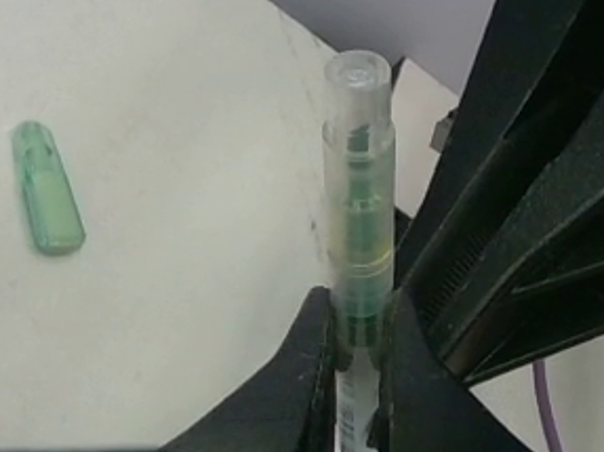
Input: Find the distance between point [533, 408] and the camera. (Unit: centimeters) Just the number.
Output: 62.1
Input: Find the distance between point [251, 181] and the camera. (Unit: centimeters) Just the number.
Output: 59.5
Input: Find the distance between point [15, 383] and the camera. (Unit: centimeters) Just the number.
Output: 43.0
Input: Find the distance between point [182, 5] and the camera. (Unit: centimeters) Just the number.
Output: 65.5
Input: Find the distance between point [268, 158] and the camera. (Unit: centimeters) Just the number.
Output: 61.8
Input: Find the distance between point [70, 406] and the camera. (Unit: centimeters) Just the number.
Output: 43.8
